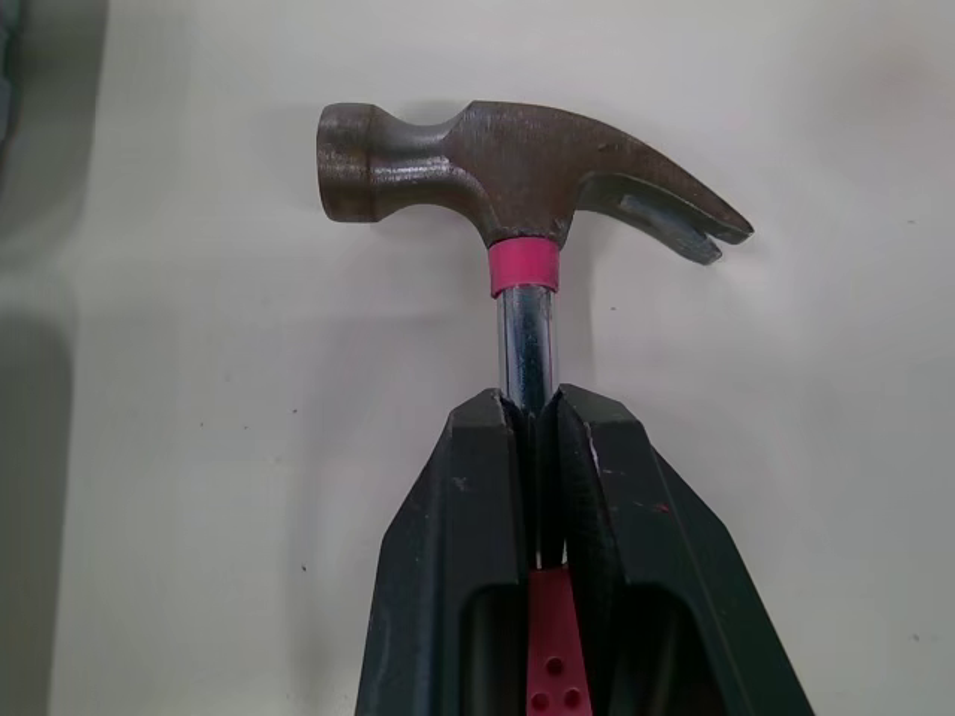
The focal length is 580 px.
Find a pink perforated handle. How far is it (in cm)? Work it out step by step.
Location: (525, 260)
Endpoints: (489, 268), (559, 262)
Span in the image = √((559 − 489)² + (268 − 262)²) = 70 px
Physical span ≈ 1.2 cm
Depth = focal length × physical span / span in the image = 580 × 1.2 / 70 = 9.9 cm
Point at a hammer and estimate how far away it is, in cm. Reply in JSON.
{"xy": [515, 167], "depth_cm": 9.9}
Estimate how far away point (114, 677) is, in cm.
9.8
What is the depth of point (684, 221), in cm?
10.4
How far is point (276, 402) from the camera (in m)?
0.104
